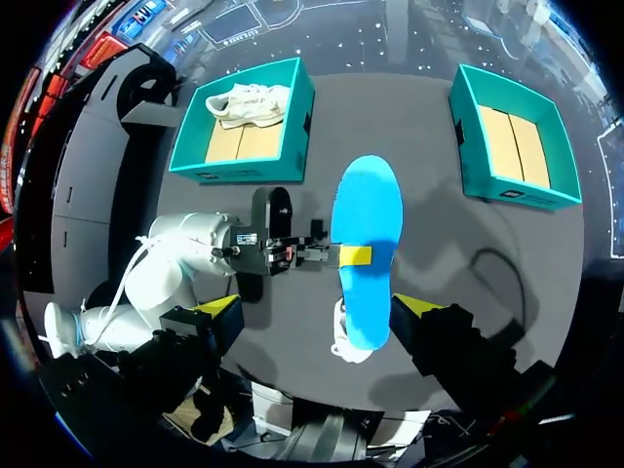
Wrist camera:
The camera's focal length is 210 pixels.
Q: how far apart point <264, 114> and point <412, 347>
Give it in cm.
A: 57.7 centimeters or so.
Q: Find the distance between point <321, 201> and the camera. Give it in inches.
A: Roughly 19.1 inches from the viewpoint.
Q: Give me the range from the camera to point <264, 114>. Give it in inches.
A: 19.4 inches from the camera.
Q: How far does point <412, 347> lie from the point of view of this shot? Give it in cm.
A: Close to 8.3 centimeters.
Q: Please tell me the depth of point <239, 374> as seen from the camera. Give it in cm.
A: Around 50.8 centimeters.
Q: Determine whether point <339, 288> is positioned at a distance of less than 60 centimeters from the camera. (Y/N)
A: Y
